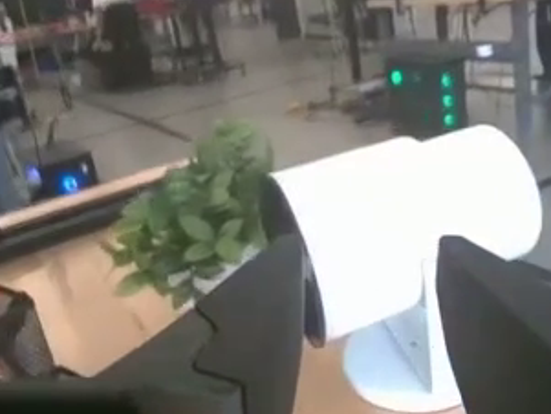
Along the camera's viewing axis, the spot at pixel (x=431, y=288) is 335 mm out.
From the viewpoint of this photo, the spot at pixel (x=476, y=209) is 342 mm away.
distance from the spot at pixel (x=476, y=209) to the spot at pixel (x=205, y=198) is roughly 194 mm
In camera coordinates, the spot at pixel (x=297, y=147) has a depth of 3893 mm.
